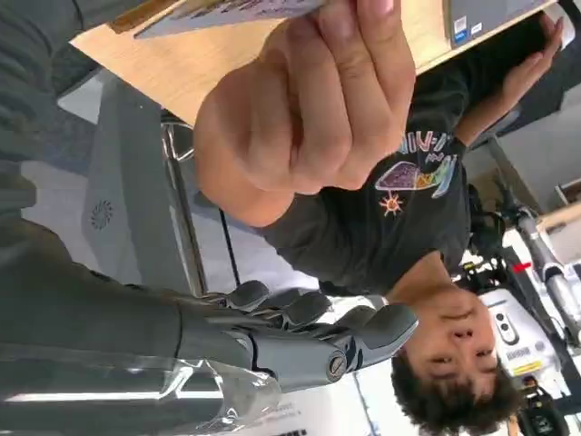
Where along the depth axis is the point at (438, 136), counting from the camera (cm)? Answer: 76.6 centimetres
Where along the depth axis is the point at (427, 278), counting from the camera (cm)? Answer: 74.0 centimetres
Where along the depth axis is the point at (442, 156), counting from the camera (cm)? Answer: 77.0 centimetres
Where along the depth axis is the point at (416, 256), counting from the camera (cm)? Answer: 75.8 centimetres
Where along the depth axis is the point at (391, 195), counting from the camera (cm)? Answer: 73.5 centimetres
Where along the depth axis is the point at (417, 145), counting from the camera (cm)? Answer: 74.7 centimetres
